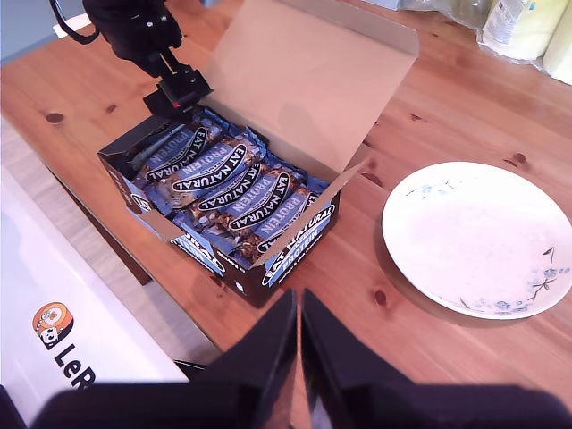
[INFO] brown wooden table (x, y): 429,152
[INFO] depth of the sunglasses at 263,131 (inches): Not in the image.
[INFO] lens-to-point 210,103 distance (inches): 19.7
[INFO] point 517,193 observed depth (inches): 18.1
